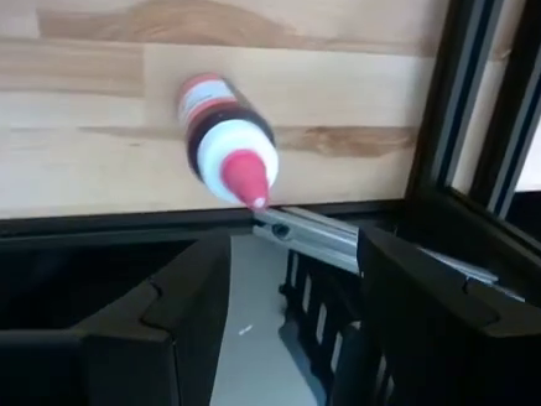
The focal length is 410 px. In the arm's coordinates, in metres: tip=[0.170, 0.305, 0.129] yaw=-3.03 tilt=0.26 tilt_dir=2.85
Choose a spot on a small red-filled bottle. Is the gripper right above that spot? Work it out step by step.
Small red-filled bottle: at (233, 154)
Where the gripper would land: (269, 186)
Offset right in the picture ≈ -0.011 m
Offset up in the picture ≈ 0.010 m
Picture right, in the arm's axes = (cos(yaw), sin(yaw)) = (cos(-3.03), sin(-3.03)) = (-0.994, -0.111)
Picture up, in the arm's axes = (-sin(yaw), cos(yaw)) = (0.111, -0.994)
Move = offset right · picture right + offset up · picture up = -0.011 · (-0.994, -0.111) + 0.010 · (0.111, -0.994) = (0.012, -0.009) m
New position = tip + move = (0.170, 0.305) + (0.012, -0.009) = (0.182, 0.296) m
Length of the move = √(0.012² + (-0.009)²) = 0.015 m
Lined up (within 0.02 m)? 0.015 < 0.02, so yes
